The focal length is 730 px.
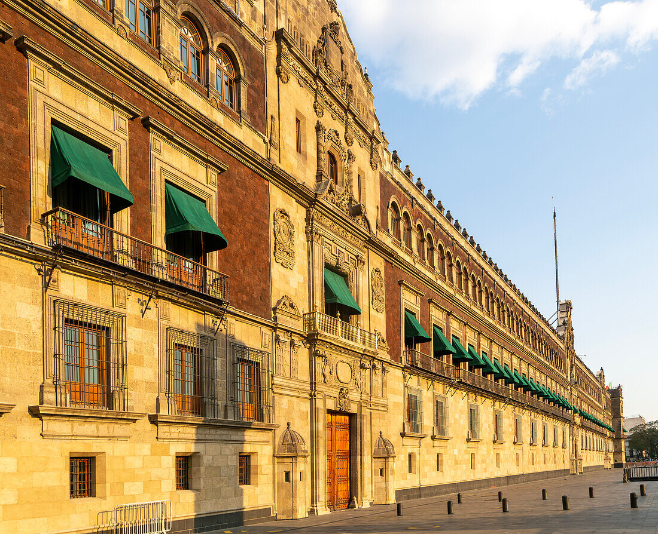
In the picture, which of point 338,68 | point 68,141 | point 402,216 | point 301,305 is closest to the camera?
point 68,141

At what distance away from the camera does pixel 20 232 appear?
15008mm

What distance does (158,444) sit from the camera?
59.6 ft

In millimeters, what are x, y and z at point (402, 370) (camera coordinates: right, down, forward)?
(3544, 4950, 34875)

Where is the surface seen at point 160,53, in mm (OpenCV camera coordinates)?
(-4681, -5924, 20141)

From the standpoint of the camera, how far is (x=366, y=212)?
33.2m

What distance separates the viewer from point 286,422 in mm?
24484

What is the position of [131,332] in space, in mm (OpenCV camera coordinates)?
(-4822, 1598, 17734)

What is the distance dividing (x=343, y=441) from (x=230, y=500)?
8532mm

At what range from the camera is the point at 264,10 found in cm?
2609

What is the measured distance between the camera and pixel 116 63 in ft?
59.8

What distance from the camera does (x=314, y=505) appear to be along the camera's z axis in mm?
25453

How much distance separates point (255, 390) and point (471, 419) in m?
25.0

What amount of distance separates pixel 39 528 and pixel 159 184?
9101 millimetres

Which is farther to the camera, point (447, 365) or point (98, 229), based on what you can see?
point (447, 365)

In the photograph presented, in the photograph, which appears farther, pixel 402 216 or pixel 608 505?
pixel 402 216

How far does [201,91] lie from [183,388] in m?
8.95

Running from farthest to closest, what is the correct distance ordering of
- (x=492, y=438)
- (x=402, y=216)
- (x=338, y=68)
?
(x=492, y=438), (x=402, y=216), (x=338, y=68)

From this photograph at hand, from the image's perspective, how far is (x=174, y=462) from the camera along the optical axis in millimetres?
18750

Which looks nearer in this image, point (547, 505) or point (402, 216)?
point (547, 505)

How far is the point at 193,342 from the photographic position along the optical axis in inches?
790

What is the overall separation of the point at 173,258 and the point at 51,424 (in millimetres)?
6094

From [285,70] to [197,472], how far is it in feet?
48.1
